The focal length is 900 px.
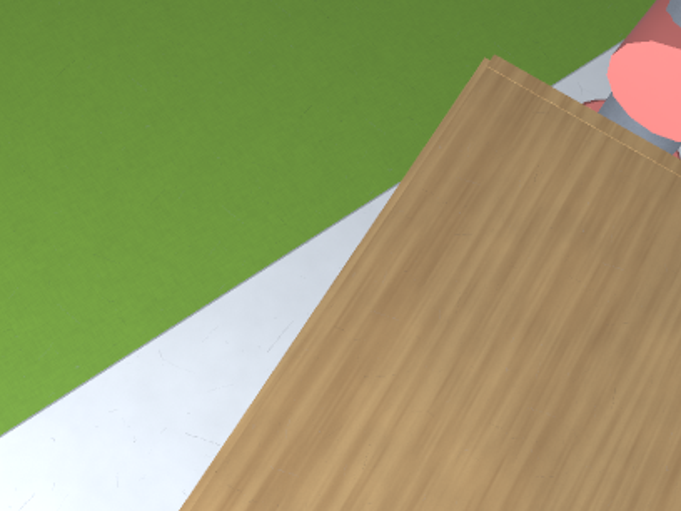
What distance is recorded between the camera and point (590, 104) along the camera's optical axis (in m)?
0.697

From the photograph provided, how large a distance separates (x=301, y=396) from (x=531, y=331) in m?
0.116

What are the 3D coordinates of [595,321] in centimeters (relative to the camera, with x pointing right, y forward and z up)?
(12.5, 44.2, -3.2)

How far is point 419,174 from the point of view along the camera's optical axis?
0.464 metres

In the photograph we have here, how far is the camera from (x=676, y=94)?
0.527 meters

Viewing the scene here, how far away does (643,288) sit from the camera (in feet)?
1.476

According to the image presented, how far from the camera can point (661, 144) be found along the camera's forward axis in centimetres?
60.1

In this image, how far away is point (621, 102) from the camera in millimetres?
566

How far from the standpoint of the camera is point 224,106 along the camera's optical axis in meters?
1.494

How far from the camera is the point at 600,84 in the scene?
74.6 centimetres

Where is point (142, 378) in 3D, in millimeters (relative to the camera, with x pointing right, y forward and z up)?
(-136, 633, -84)

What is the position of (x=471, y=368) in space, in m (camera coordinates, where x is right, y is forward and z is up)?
(0.062, 0.429, -0.053)

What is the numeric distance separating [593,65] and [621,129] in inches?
11.54

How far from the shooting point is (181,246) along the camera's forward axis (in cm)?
140.2
